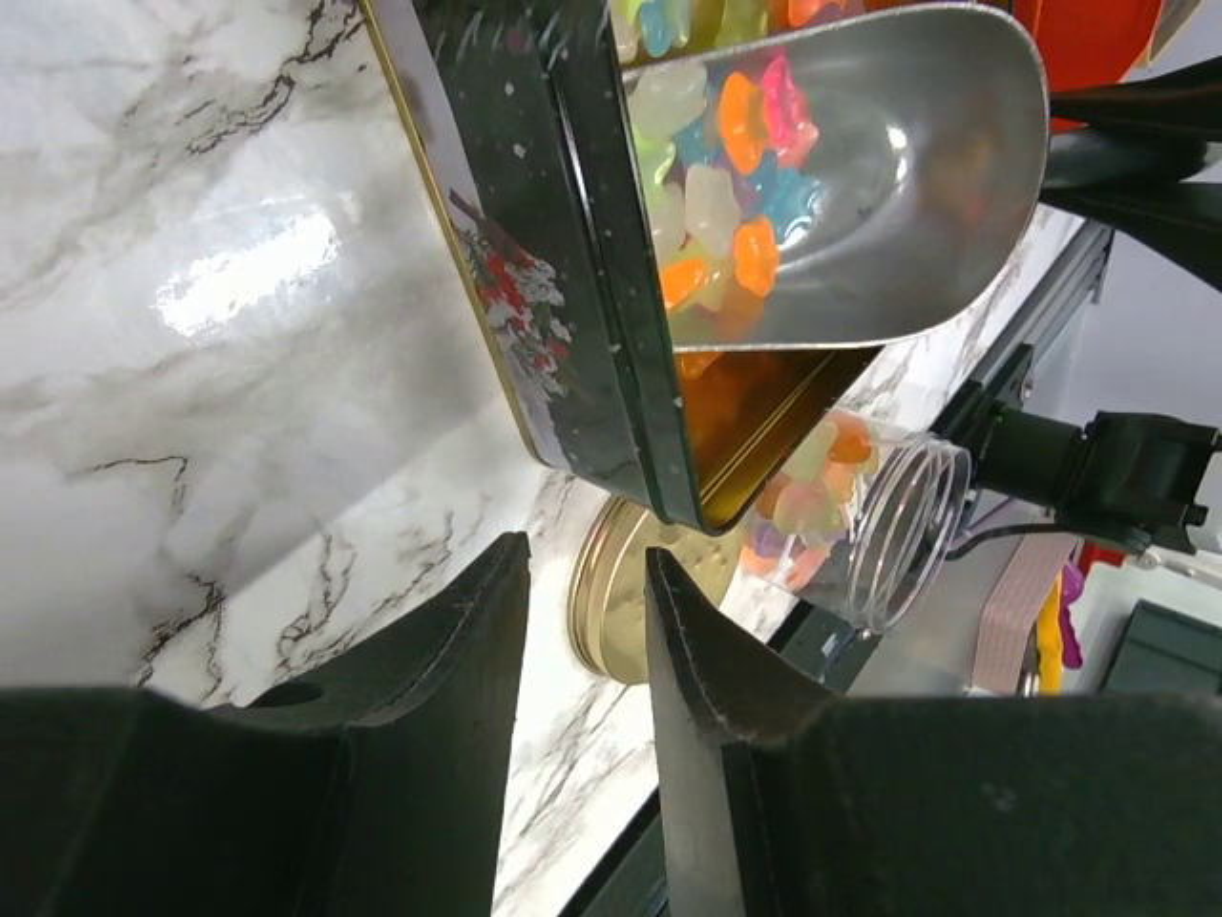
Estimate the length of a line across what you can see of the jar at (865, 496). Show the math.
Physical size: about 7.7 cm
Opposite edges: (812, 602), (900, 428)
Size in pixels = sqrt((900 - 812)^2 + (602 - 428)^2) = 195 px
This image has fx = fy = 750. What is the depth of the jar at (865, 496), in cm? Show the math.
Distance = focal length * physical size / size in pixels = 750 * 7.7 / 195 = 29.6 cm
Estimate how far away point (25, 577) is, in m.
0.117
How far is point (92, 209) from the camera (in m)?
0.108
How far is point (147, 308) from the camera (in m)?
0.118
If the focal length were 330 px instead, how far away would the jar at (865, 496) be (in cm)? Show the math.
Distance = focal length * physical size / size in pixels = 330 * 7.7 / 195 = 13.0 cm
